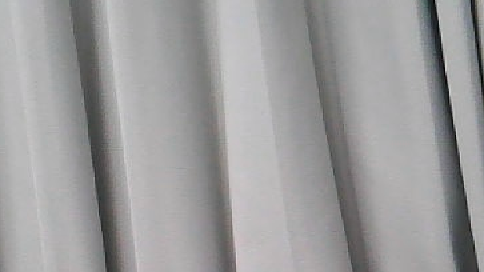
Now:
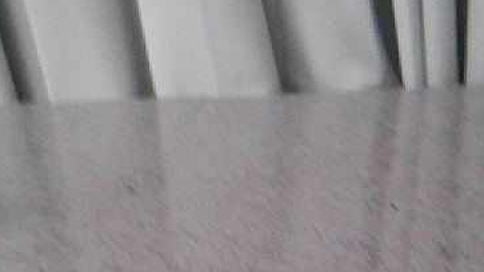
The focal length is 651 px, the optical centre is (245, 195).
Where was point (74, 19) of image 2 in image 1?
[175, 264]
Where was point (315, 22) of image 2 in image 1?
out of view
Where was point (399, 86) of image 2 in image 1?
out of view
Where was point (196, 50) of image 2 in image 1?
out of view
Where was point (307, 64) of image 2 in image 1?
out of view
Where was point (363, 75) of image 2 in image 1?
out of view
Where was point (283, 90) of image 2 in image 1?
out of view
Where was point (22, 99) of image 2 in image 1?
out of view
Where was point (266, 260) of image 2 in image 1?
out of view
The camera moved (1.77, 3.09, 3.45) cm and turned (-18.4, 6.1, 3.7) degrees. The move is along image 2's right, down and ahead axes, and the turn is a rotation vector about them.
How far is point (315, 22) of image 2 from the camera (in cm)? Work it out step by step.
In image 1: out of view, so can't triangulate
Depth ≈ 64.7 cm
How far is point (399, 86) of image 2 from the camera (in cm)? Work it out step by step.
In image 1: out of view, so can't triangulate
Depth ≈ 63.0 cm
